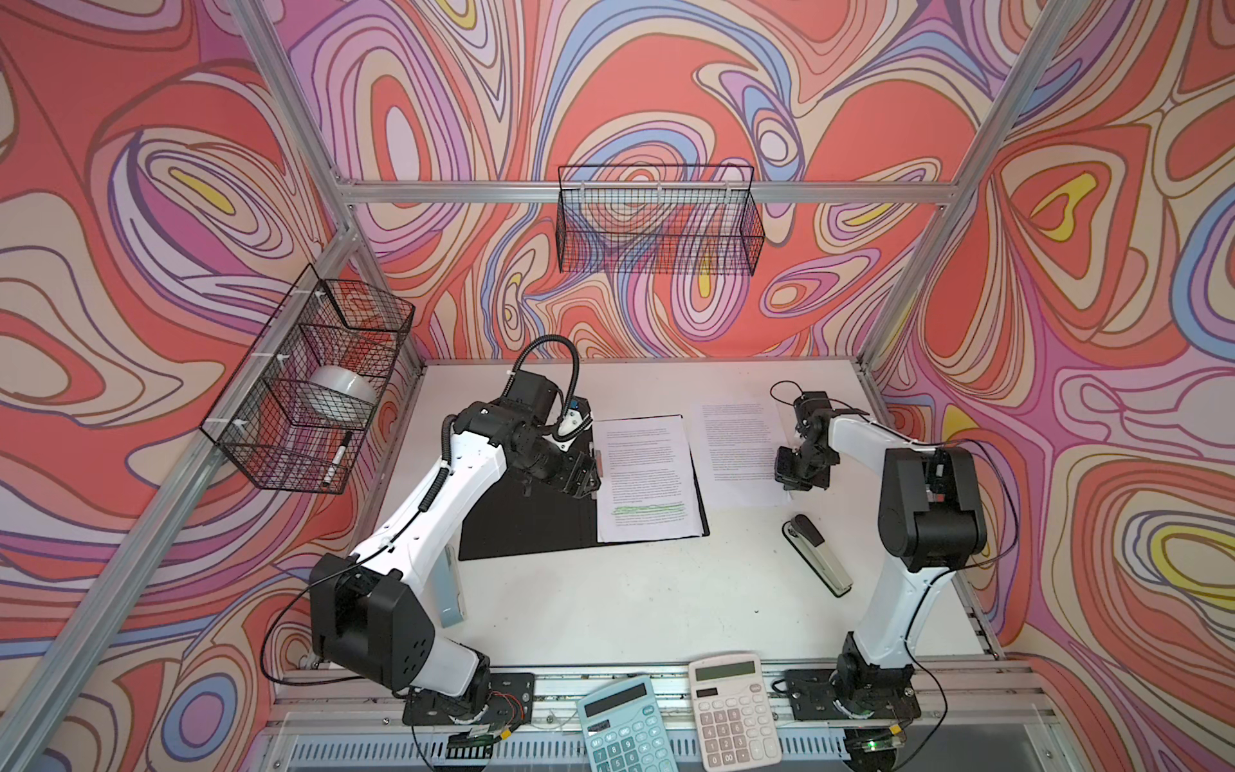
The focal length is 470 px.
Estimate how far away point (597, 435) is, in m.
1.076
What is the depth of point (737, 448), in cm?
107.7
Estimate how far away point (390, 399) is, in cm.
115.1
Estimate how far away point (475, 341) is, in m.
1.222
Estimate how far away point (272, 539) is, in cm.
76.2
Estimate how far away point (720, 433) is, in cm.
109.3
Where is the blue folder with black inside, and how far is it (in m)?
(648, 487), 0.996 m
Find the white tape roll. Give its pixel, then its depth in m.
(341, 377), 0.754 m
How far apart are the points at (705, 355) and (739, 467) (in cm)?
36.7
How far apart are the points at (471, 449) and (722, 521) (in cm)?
58.6
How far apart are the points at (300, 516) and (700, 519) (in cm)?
73.4
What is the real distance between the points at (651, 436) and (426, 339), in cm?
63.7
